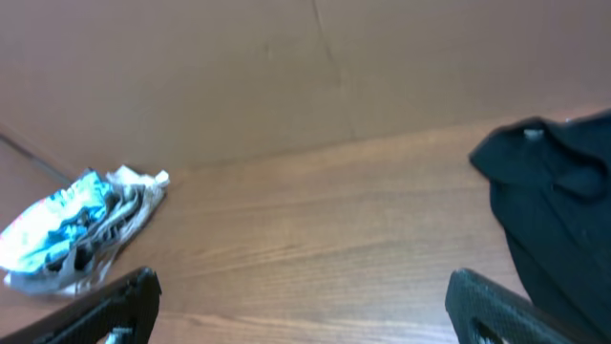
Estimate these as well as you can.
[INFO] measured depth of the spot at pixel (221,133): 70.1 cm
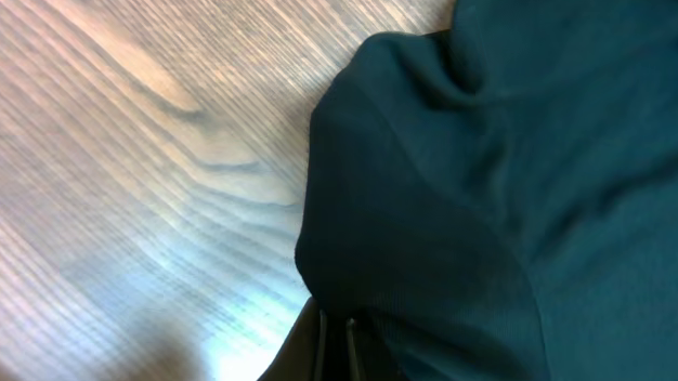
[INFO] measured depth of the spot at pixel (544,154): 18.8 cm
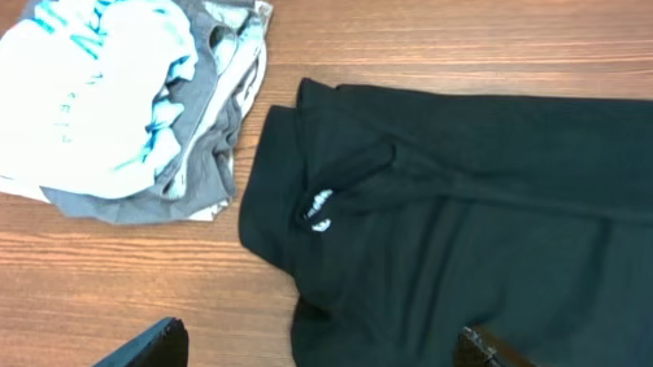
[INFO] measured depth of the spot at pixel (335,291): 45.2 cm
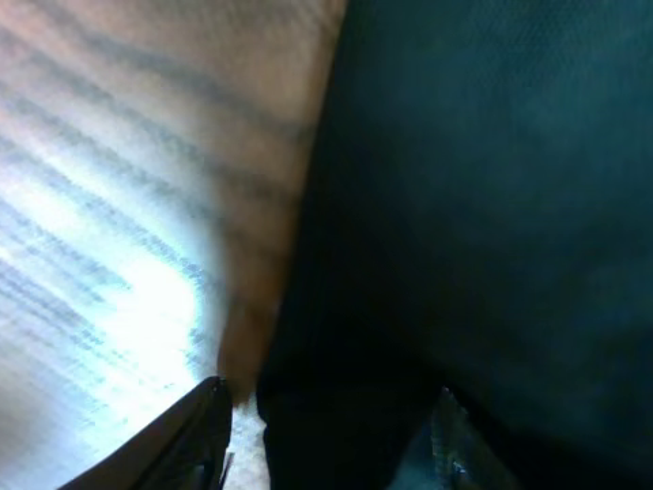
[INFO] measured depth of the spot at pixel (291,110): 8.0 cm
